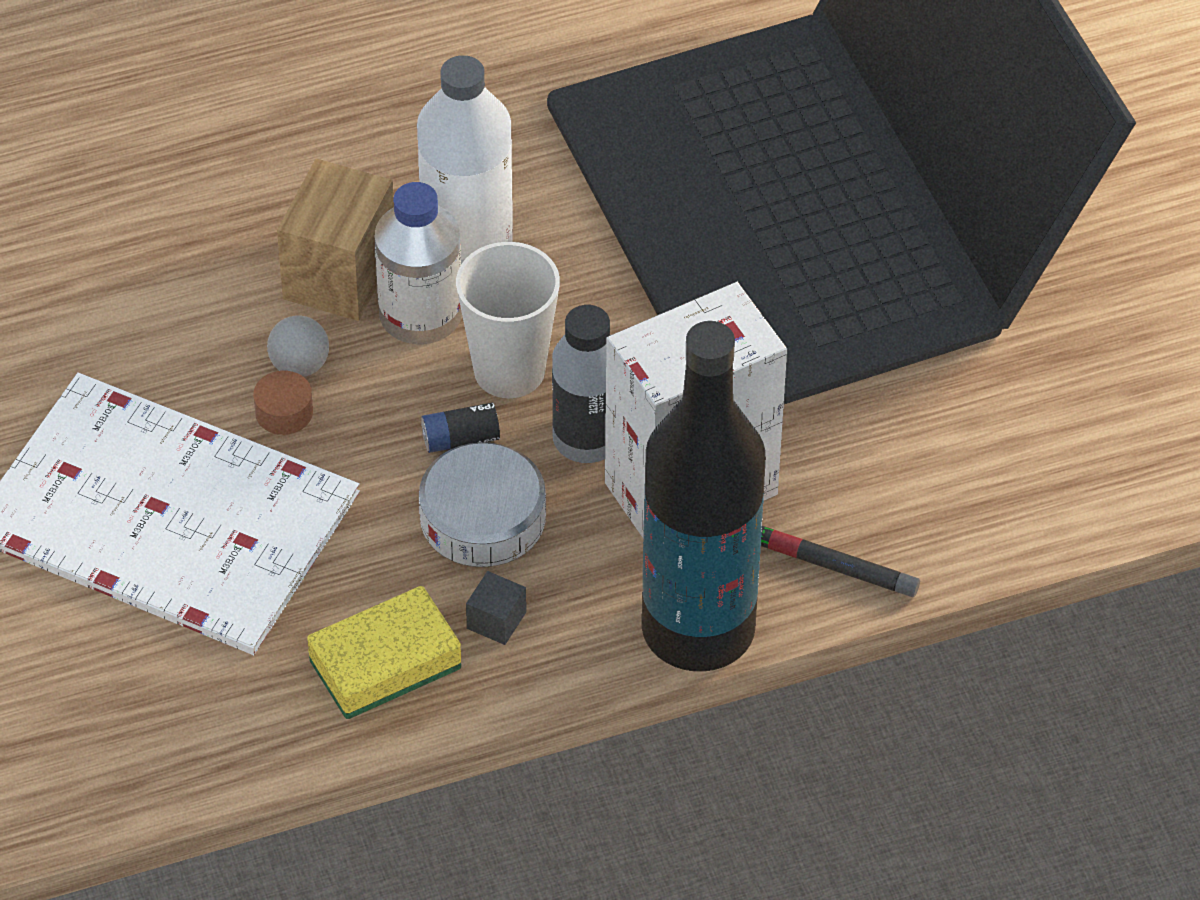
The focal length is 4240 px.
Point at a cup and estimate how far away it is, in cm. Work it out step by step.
Location: (508, 315)
Edge pixels: (508, 242), (508, 397)
Apparent span = 397 - 242 = 155 px
Actual span: about 11.0 cm
Distance from the camera = focal length * actual span / apparent span = 4240 * 11.0 / 155 = 300.9 cm
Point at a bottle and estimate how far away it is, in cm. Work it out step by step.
Location: (581, 385)
Edge pixels: (552, 382), (605, 384)
Apparent span = sqrt((605 - 552)^2 + (384 - 382)^2) = 53 px
Actual span: about 3.7 cm
Distance from the camera = focal length * actual span / apparent span = 4240 * 3.7 / 53 = 296.0 cm
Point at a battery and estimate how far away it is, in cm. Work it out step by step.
Location: (460, 427)
Edge pixels: (422, 434), (497, 420)
Apparent span = sqrt((497 - 422)^2 + (434 - 420)^2) = 76 px
Actual span: about 5.2 cm
Distance from the camera = focal length * actual span / apparent span = 4240 * 5.2 / 76 = 290.1 cm
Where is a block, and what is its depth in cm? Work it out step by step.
Location: (333, 239)
Edge pixels: (313, 307), (352, 169)
Apparent span = sqrt((352 - 313)^2 + (307 - 169)^2) = 143 px
Actual span: about 10.1 cm
Distance from the camera = focal length * actual span / apparent span = 4240 * 10.1 / 143 = 299.5 cm
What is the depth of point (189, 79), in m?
3.115
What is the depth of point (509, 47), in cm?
313.6
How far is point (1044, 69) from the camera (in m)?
2.908
